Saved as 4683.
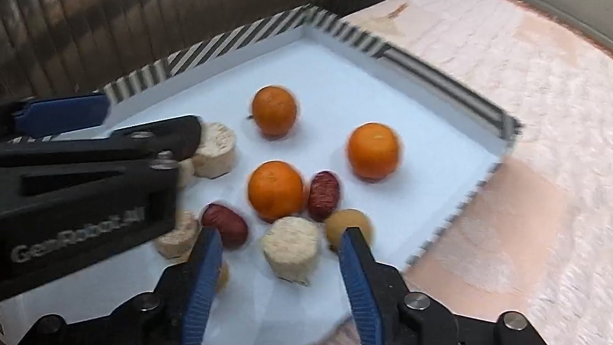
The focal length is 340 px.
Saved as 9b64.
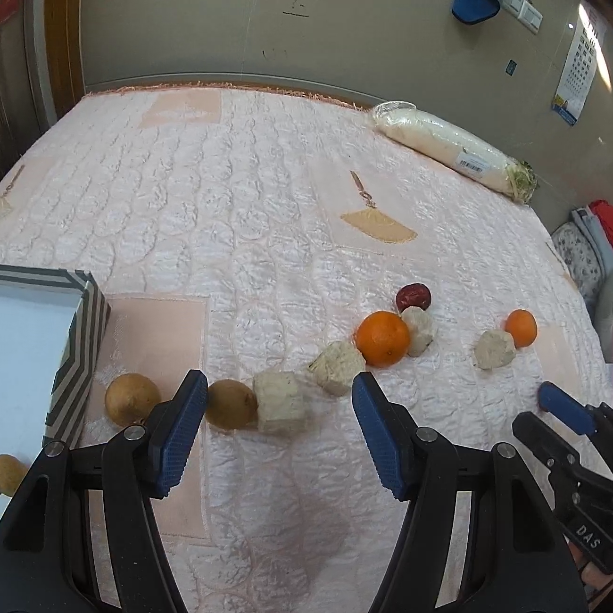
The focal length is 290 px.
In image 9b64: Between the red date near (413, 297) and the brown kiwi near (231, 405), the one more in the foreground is the brown kiwi.
